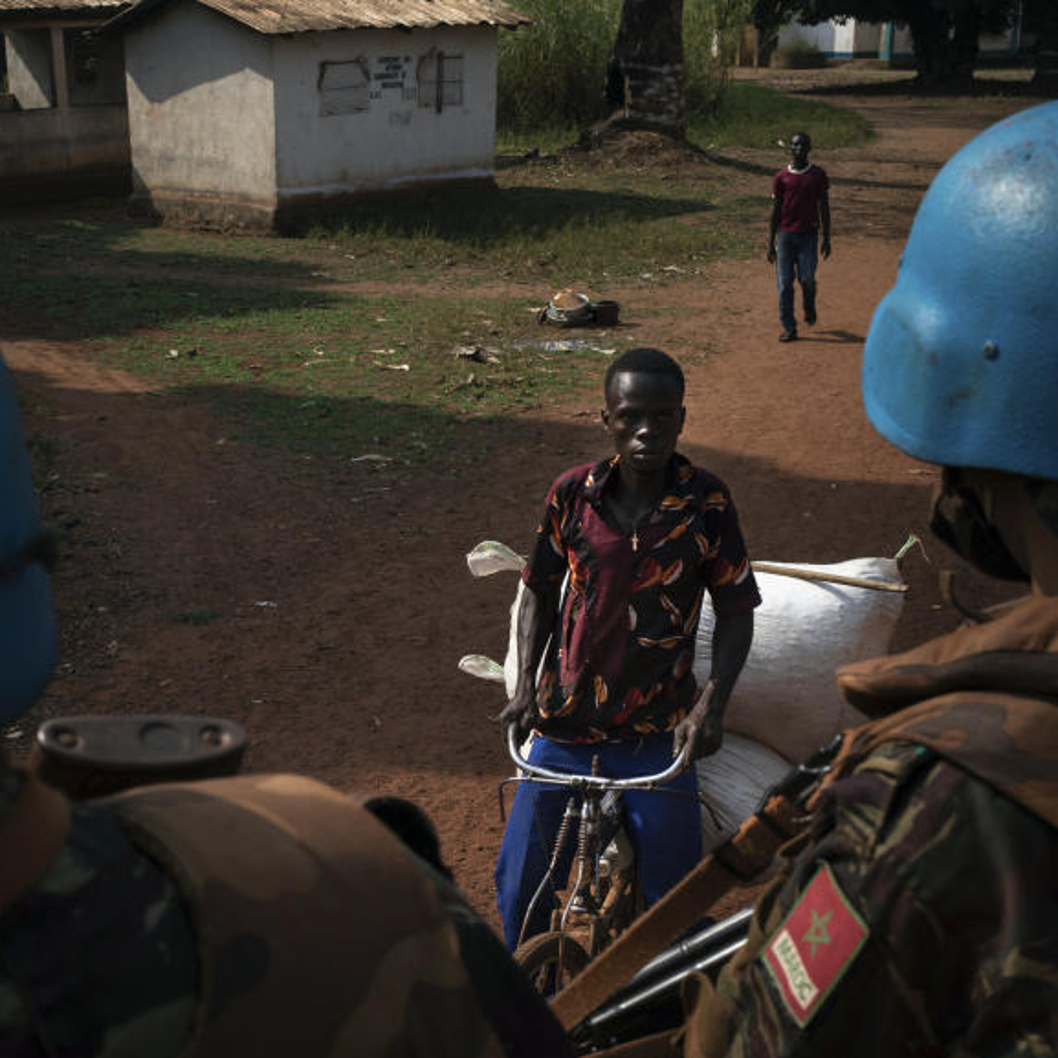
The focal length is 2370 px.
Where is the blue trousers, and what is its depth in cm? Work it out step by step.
Pixel: (640, 816)
Opposite edges: (495, 875), (695, 778)
Size in pixels = sqrt((695 - 495)^2 + (875 - 778)^2) = 222 px
True size: about 42.0 cm
Depth = focal length * true size / size in pixels = 2370 * 42.0 / 222 = 448.4 cm
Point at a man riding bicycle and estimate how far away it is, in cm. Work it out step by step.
Pixel: (628, 635)
Opposite edges: (545, 926), (666, 354)
Size in pixels = sqrt((666 - 545)^2 + (926 - 354)^2) = 585 px
True size: about 110.3 cm
Depth = focal length * true size / size in pixels = 2370 * 110.3 / 585 = 446.9 cm
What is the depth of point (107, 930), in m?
2.49
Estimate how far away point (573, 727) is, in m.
4.48
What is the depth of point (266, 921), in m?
2.53
